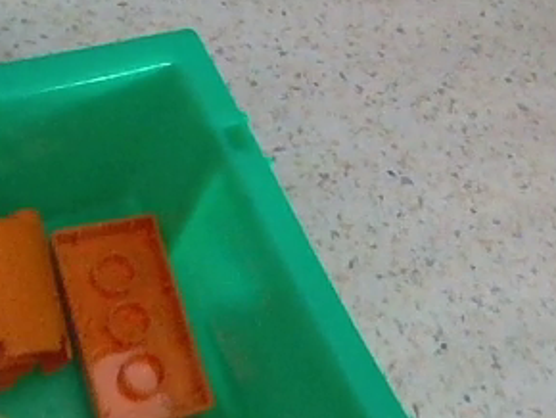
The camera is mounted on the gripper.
The green bin at (313, 361) — depth? Roughly is fine. Answer in a sentence.
The camera sees the green bin at (313, 361) at a depth of 7 in.
What's the z-distance of pixel (436, 79) from the camera? Roughly is fine. Answer in a sentence.
The estimated depth of pixel (436, 79) from the camera is 13 in.
Distance of pixel (4, 37) from the lens? Roughly is fine. Answer in a sentence.
In camera coordinates, pixel (4, 37) has a depth of 11 in.
For pixel (346, 116) and pixel (154, 346), how much farther from the camera is the first? Roughly is fine. Answer in a sentence.
The depth gap between pixel (154, 346) and the farther pixel (346, 116) is 3 in.
Please tell me whether pixel (169, 75) or pixel (313, 232) is farther from the camera. Answer in a sentence.
Depth comparison of pixel (169, 75) and pixel (313, 232): the farther is pixel (313, 232).
